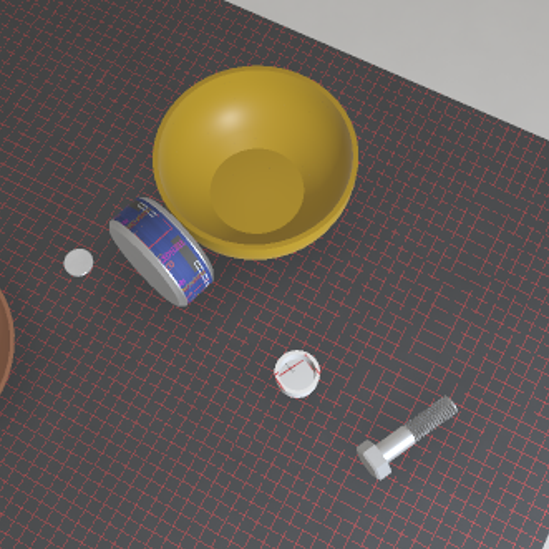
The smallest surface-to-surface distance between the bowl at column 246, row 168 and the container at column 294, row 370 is 71 millimetres.
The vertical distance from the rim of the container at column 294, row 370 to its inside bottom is 12 millimetres.
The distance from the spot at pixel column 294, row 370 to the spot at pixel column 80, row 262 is 192 millimetres.
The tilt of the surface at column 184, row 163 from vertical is 41 degrees.
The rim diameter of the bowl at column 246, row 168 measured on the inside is 146 millimetres.
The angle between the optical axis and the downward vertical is 21 degrees.
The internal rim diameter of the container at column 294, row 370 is 28 millimetres.
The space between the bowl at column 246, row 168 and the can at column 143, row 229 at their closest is 4 millimetres.
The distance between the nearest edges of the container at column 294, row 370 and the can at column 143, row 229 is 76 millimetres.
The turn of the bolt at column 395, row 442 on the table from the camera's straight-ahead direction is 55 degrees.
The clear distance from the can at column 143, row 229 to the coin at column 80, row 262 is 31 millimetres.
